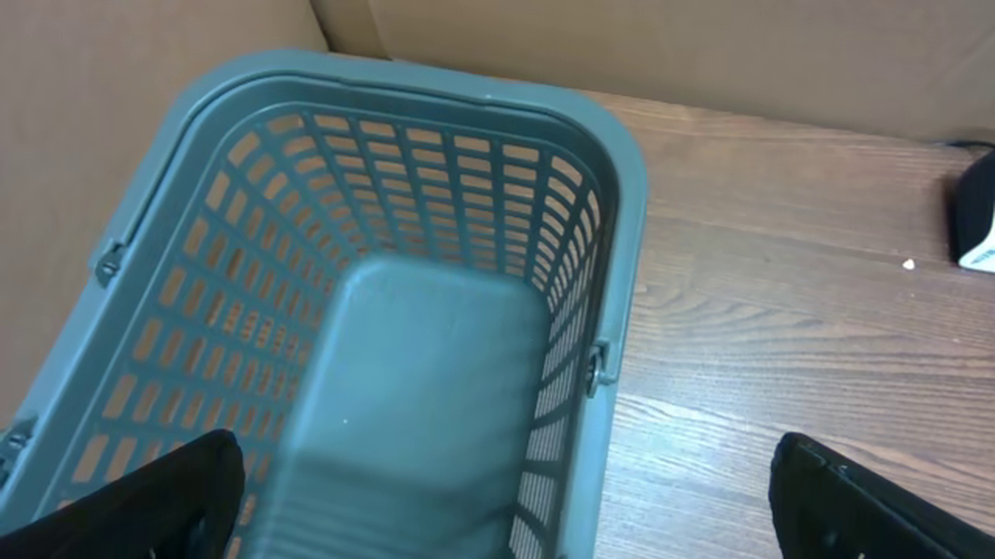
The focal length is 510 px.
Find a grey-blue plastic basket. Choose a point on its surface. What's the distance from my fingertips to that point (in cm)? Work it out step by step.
Where the fingertips would meet: at (496, 460), depth ≈ 9.5 cm
Grey-blue plastic basket: at (605, 202), depth ≈ 28.4 cm
Ahead = object depth − fingertip depth = 28.4 − 9.5 = 18.9 cm
Right of the fingertips ≈ 6.0 cm
Down from the fingertips ≈ -7.8 cm
Total distance = √(ahead² + right² + down²) = √(18.9² + 6.0² + (-7.8)²) = 21.3 cm
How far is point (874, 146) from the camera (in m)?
0.61
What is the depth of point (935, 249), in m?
0.56
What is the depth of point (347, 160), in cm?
43.2
